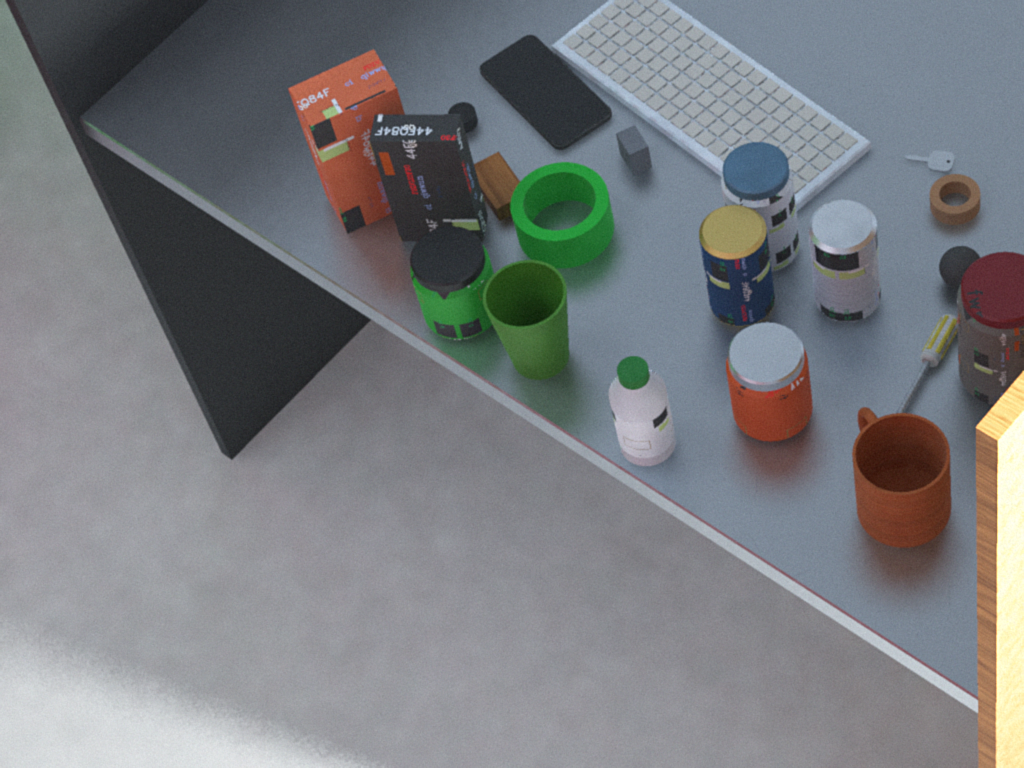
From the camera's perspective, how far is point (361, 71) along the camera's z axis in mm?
2518

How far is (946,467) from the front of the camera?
2248 mm

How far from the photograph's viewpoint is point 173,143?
2.746 meters

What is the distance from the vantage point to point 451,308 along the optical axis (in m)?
2.481

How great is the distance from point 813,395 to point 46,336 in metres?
1.477

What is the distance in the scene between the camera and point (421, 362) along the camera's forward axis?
341.4 cm

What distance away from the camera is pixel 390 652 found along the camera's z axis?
10.390 ft

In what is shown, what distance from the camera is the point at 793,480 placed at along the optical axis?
237.7cm

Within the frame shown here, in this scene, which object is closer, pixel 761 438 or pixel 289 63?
pixel 761 438

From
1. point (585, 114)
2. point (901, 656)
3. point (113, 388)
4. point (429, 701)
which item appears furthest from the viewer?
point (113, 388)

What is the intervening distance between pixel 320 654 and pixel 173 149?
76.2cm

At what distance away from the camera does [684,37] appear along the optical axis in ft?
8.827

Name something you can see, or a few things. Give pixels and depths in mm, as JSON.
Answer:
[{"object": "box", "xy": [427, 173], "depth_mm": 2511}, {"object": "cap", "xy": [466, 115], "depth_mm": 2678}]

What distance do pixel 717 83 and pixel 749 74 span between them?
1.43 inches

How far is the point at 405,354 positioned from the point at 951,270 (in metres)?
1.145

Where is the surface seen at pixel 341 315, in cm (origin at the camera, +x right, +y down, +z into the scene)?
(-23.5, -9.4, 340.5)

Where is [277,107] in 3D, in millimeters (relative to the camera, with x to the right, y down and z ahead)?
(-261, -308, 2751)

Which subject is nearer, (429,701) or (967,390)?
(967,390)
